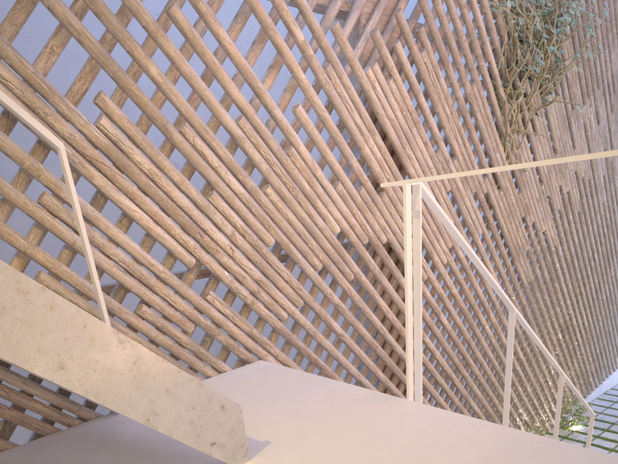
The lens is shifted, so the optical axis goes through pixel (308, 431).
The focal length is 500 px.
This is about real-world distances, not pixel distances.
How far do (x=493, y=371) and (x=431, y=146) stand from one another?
4.97ft

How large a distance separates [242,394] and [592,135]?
3.44 m

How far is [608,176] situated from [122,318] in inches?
160

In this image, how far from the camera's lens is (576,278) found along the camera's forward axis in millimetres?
3786

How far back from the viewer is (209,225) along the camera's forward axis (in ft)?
4.68

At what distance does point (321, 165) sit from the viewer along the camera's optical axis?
1764 millimetres

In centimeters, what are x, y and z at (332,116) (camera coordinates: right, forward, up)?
(16, 350, 222)

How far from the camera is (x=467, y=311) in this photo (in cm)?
263

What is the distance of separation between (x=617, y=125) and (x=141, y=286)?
157 inches

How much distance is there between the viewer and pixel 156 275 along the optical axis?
1.37 m

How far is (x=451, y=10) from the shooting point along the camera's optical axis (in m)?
2.01

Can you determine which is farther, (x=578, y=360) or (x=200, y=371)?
(x=578, y=360)

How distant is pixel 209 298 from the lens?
4.89 feet

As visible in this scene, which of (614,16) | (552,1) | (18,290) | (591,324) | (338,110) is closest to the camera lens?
(18,290)

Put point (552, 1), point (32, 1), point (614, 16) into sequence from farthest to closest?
point (614, 16), point (552, 1), point (32, 1)

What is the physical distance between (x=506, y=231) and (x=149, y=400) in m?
2.59

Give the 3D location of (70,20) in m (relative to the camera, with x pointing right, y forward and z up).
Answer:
(-0.52, 1.08, 0.90)

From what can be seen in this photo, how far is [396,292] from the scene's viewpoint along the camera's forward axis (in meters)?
2.16

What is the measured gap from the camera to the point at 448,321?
104 inches

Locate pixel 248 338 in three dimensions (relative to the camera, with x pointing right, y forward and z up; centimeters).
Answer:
(-20, 163, 31)

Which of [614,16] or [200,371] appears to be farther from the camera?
[614,16]

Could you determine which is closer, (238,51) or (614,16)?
(238,51)

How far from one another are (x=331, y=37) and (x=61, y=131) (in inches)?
120
